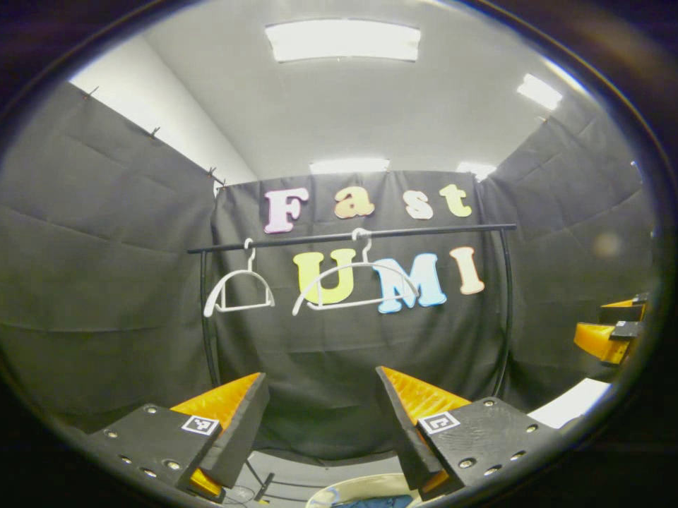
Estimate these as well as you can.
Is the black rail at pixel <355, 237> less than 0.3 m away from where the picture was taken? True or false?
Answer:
False.
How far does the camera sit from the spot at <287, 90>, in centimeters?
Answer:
168.2 cm.
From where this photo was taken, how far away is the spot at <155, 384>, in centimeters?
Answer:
57.3 cm.
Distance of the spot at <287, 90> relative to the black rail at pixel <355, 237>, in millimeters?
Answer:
2230 mm.
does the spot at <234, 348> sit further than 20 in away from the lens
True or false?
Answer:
True.
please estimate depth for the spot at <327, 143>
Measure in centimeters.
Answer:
254.8 cm.
